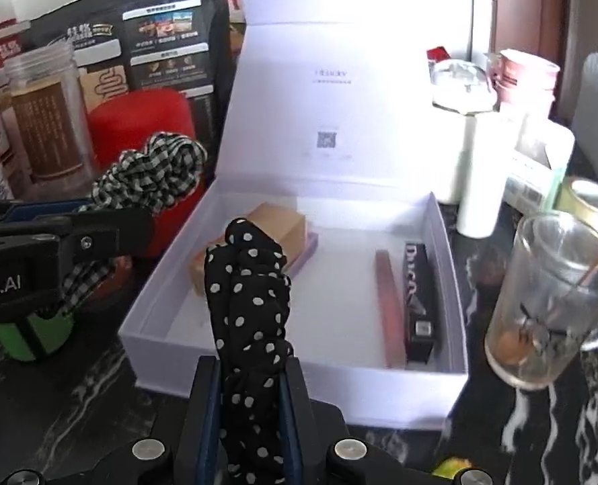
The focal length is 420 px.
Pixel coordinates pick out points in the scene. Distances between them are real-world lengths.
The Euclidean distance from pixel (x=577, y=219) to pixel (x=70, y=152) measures 0.389 m.
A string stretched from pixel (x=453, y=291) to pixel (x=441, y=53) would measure 0.669 m.
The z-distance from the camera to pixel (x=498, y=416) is 0.254 m.
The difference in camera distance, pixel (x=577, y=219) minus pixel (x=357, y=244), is -0.153 m.
